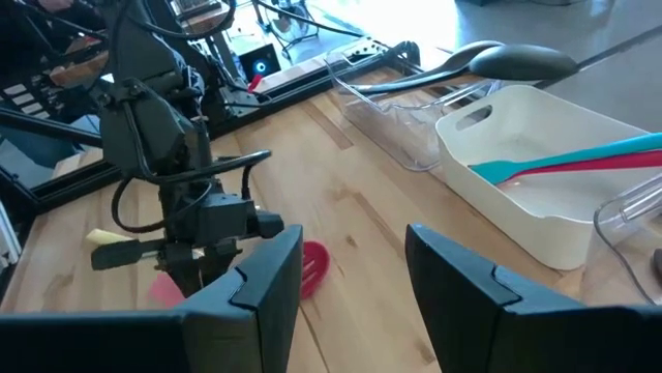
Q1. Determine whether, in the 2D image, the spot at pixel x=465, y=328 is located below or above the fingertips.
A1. Below.

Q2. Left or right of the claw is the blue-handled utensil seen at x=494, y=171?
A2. Right.

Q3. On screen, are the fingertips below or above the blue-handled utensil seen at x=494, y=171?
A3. Below.

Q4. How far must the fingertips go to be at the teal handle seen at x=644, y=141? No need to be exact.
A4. 34 centimeters.

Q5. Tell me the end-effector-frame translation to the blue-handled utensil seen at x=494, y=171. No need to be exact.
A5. Right 18 centimeters, down 7 centimeters, forward 27 centimeters.

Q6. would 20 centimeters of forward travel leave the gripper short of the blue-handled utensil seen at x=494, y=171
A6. Yes.

